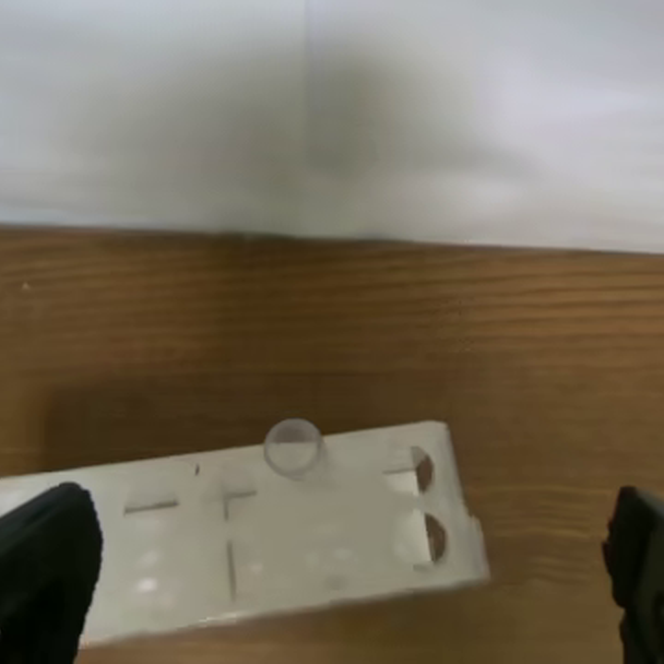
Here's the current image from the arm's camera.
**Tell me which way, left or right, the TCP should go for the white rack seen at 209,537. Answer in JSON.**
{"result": "left"}

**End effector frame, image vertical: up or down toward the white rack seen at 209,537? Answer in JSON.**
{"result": "down"}

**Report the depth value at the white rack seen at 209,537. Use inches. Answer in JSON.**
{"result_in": 7.6}

